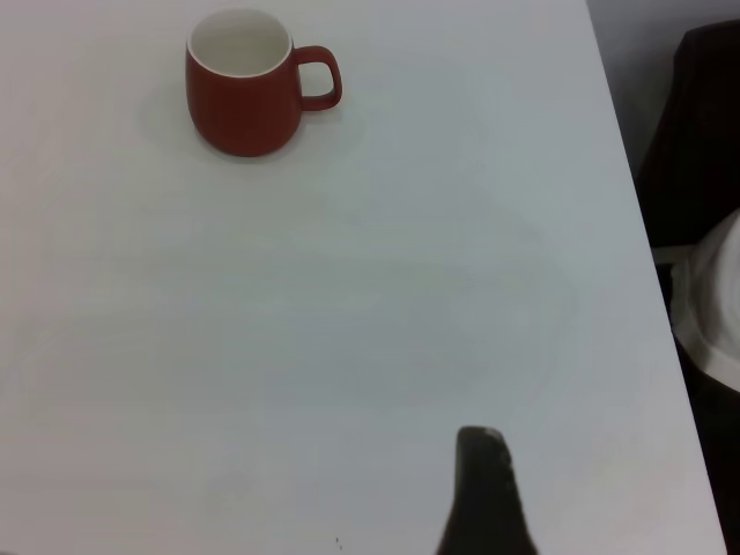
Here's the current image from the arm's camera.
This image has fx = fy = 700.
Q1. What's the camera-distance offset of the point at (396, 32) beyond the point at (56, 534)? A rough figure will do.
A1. ~234 mm

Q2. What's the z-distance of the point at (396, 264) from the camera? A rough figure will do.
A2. ~535 mm

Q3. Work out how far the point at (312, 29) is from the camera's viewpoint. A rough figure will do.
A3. ~656 mm

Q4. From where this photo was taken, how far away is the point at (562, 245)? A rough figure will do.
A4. ~552 mm

